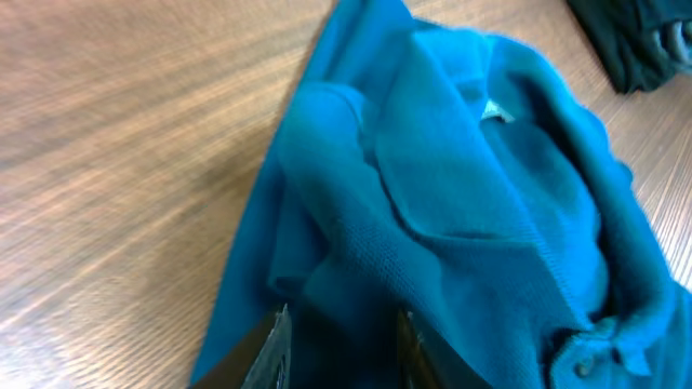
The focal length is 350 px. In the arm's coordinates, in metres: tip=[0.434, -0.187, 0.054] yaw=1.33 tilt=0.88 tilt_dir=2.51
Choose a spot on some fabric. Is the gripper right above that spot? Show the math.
Fabric: pixel (633, 27)
Spot straight below the gripper: (343, 319)
Gap right in the image ~ 0.345 m
Gap up in the image ~ 0.286 m
Image right, in the arm's axes = (cos(yaw), sin(yaw)) = (cos(1.33), sin(1.33)) = (0.238, 0.971)
Image up, in the arm's axes = (-sin(yaw), cos(yaw)) = (-0.971, 0.238)
Move = gap right * image right + gap up * image up = 0.345 * (0.238, 0.971) + 0.286 * (-0.971, 0.238) = (-0.196, 0.403) m
New position = tip + move = (0.434, -0.187) + (-0.196, 0.403) = (0.238, 0.216) m
Distance to move = sqrt((-0.196)**2 + 0.403**2) = 0.448 m
Lined up (within 0.02 m)? 0.448 >= 0.02, so no
